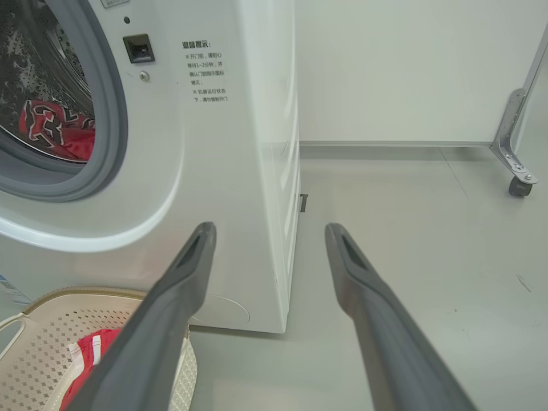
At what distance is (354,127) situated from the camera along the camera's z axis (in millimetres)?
834

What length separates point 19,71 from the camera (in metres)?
0.444

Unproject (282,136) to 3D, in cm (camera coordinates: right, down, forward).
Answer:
(1.2, -9.0, 37.0)

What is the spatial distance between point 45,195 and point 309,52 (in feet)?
2.126

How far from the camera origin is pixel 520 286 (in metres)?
0.533

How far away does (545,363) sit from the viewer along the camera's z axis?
0.427 metres

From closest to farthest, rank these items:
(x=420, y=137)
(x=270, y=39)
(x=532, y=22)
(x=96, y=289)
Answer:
(x=270, y=39), (x=96, y=289), (x=532, y=22), (x=420, y=137)

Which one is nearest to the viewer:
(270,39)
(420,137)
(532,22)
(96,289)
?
(270,39)

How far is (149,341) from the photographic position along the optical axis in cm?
6.0

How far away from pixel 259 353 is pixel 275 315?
9.1 centimetres

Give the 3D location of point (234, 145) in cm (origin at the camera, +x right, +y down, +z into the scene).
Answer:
(-3.4, -5.2, 24.3)

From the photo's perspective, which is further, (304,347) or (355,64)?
(355,64)

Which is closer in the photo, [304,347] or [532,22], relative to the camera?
[304,347]

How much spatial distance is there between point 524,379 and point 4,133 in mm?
829

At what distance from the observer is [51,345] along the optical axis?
41.8cm

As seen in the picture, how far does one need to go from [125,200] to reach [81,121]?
0.179 metres

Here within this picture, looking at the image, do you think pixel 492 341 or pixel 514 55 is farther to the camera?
pixel 514 55

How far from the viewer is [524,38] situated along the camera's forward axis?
2.055 ft

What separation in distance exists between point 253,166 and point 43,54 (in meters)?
0.535

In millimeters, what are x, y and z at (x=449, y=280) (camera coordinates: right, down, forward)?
(337, 144, 554)

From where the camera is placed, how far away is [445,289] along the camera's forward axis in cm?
53.9

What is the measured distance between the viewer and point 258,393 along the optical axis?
41.4 cm

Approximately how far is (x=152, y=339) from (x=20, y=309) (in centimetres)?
72.7
